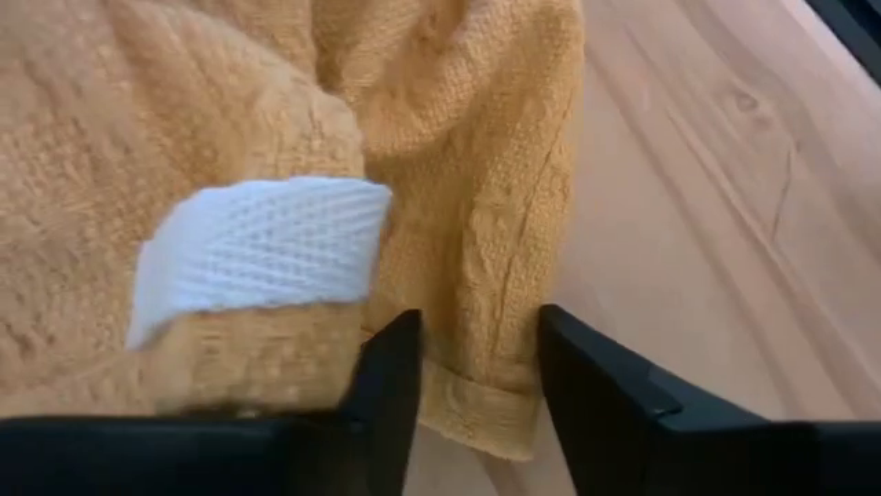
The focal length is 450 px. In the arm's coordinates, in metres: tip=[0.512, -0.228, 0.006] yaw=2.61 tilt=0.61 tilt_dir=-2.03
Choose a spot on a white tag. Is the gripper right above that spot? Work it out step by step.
White tag: at (255, 255)
Going straight down, the gripper lands at: (485, 330)
Offset right in the image ~ -0.029 m
Offset up in the image ~ 0.005 m
Image right, in the arm's axes = (cos(yaw), sin(yaw)) = (cos(2.61), sin(2.61)) = (-0.862, 0.507)
Image up, in the arm's axes = (-sin(yaw), cos(yaw)) = (-0.507, -0.862)
Move = offset right * image right + offset up * image up = -0.029 * (-0.862, 0.507) + 0.005 * (-0.507, -0.862) = (0.022, -0.019) m
New position = tip + move = (0.512, -0.228) + (0.022, -0.019) = (0.534, -0.247) m
Distance to move = sqrt(0.022**2 + (-0.019)**2) = 0.029 m
Lined up (within 0.02 m)? 0.029 >= 0.02, so no
